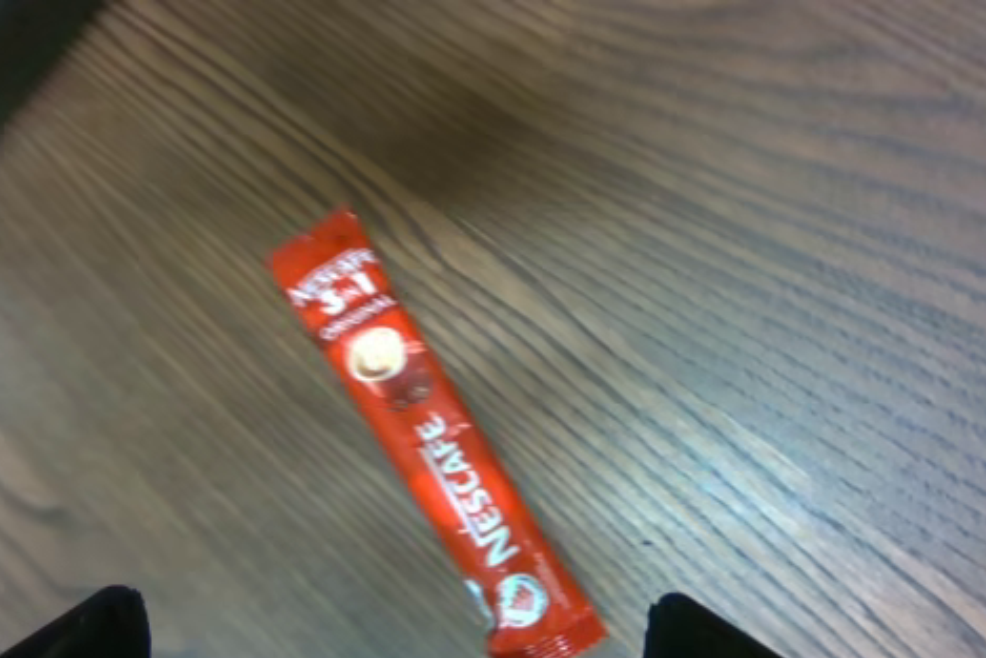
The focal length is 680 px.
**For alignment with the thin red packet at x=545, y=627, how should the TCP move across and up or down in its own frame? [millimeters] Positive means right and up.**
[40, -73]

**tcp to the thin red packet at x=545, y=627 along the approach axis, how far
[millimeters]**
74

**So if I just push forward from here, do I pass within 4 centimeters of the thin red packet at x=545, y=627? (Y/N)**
N.

